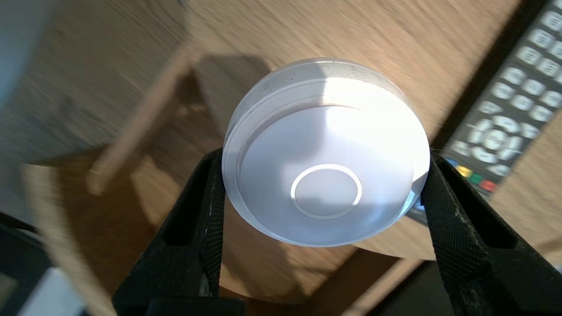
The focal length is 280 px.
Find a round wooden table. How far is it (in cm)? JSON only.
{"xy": [351, 35], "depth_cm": 18.5}
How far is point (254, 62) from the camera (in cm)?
19.0
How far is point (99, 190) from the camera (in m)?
0.253
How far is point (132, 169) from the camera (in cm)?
28.8
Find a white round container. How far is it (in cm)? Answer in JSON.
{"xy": [333, 127], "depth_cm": 8.3}
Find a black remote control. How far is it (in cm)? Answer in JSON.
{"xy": [504, 109], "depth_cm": 17.4}
